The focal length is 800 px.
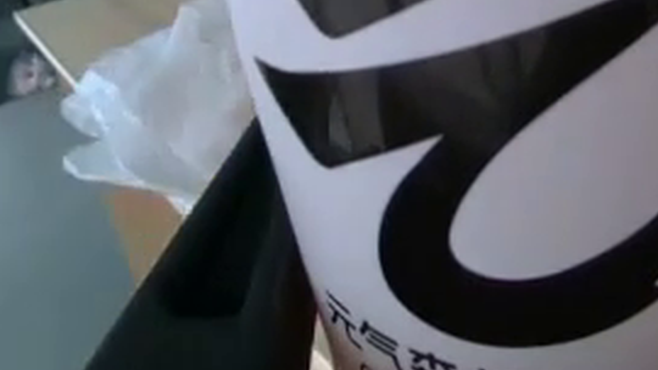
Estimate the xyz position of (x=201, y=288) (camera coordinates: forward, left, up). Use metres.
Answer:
(0.090, 0.013, -0.011)

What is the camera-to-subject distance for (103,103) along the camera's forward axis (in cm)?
52.1

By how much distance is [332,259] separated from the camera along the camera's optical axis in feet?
0.271

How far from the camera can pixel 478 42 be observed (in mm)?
59

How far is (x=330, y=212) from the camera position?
0.258 ft

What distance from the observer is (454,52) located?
6.1 cm

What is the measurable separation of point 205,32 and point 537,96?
58.3 cm

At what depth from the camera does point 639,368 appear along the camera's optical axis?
0.247 ft

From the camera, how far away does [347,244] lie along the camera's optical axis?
79 millimetres

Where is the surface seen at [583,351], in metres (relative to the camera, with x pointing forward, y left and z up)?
(0.074, -0.024, -0.016)

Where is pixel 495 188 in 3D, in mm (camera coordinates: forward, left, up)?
(66, -14, 0)

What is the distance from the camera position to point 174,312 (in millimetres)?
86

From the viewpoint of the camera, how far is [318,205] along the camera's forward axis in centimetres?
8.0
